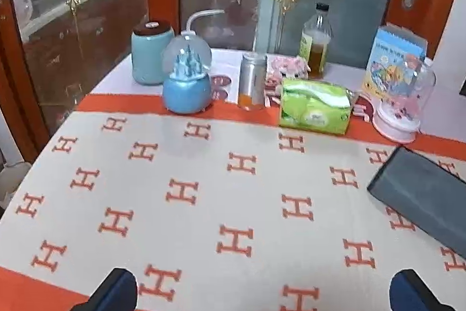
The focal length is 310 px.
[request] If you stood in front of the camera looking at it, would the bottle @ (317, 32) be on your left?
[reply] yes
[request] If you slide a card upward over the picture from the bottom, which of the green tissue pack or the bottle @ (317, 32) disappears later?
[reply] the bottle
[request] If the robot must leave behind whichever item appears nearer the bottom of the photo, which of the green tissue pack or the bottle @ (317, 32) does it take?
[reply] the bottle
